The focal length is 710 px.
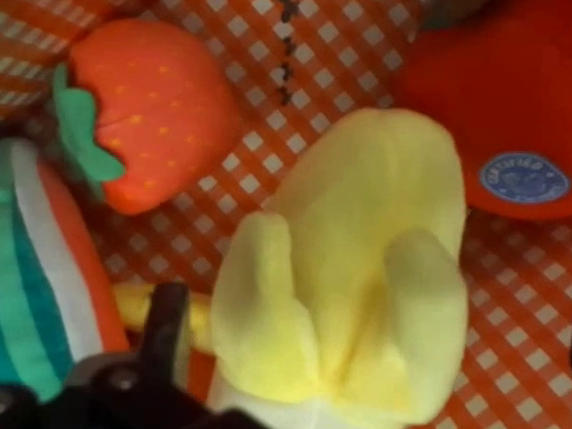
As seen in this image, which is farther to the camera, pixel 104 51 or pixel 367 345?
pixel 104 51

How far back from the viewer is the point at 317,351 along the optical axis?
168mm

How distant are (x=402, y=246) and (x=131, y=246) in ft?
0.382

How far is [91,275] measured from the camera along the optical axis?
18.8cm

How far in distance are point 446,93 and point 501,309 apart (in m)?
0.072

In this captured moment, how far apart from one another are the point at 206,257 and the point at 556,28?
0.134 m

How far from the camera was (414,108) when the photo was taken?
201mm

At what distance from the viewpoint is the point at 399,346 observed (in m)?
0.163

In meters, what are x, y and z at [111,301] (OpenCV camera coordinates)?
(-0.047, 0.024, 0.191)

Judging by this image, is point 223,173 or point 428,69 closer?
point 428,69

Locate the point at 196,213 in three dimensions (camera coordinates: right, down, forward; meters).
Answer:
(-0.031, -0.001, 0.248)

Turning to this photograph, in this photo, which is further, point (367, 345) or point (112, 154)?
point (112, 154)

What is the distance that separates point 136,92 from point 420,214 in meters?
0.082

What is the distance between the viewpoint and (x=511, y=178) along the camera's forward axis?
0.622 ft

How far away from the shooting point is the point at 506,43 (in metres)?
0.179

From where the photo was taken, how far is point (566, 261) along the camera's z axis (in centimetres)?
21.8

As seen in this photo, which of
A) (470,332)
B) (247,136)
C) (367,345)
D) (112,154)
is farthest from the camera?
(247,136)

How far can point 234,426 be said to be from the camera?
0.096 metres

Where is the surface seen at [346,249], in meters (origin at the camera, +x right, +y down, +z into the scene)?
(0.014, 0.008, 0.168)

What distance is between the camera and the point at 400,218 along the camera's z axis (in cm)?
16.9

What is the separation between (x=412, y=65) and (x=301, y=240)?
0.067 meters

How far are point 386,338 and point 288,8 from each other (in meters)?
0.122

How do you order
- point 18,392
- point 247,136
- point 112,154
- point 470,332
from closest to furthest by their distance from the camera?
1. point 18,392
2. point 112,154
3. point 470,332
4. point 247,136
